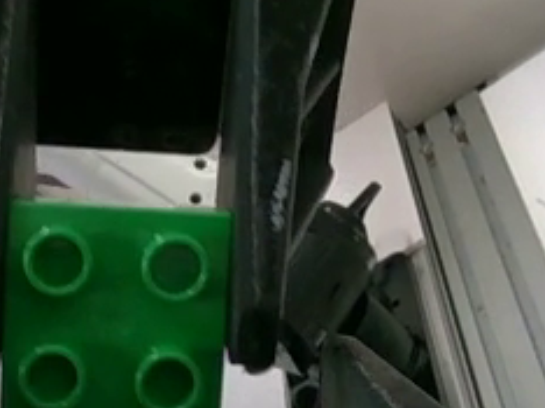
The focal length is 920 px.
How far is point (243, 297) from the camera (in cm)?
12.4
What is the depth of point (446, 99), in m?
0.778
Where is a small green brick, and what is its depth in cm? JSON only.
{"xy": [117, 290], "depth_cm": 12.6}
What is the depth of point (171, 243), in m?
0.126
